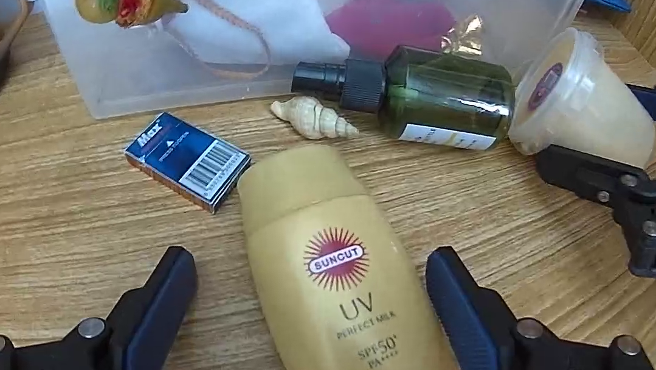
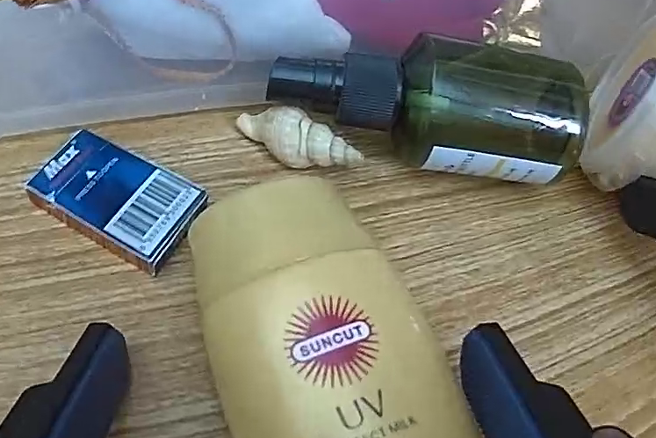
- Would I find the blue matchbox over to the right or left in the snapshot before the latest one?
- Left.
